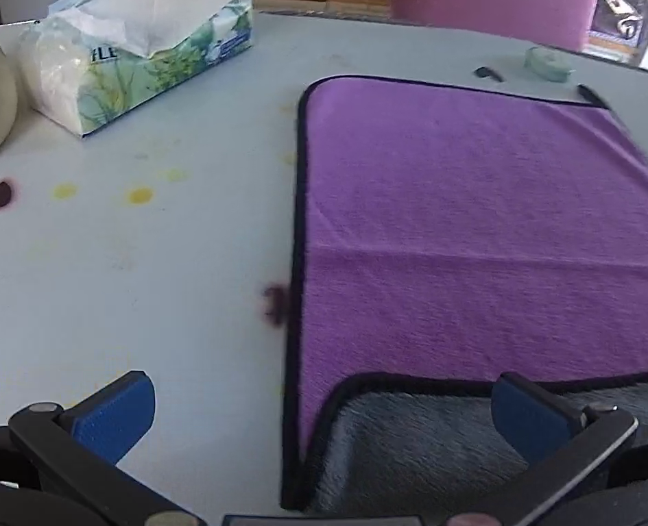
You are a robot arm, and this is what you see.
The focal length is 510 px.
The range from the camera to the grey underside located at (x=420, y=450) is 0.18 m.
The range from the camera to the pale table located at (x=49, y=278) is 0.24 m.
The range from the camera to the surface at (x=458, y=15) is 1.55 m.
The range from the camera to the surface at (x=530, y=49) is 0.45 m.
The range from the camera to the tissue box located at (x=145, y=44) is 0.30 m.
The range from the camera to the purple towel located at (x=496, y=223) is 0.29 m.
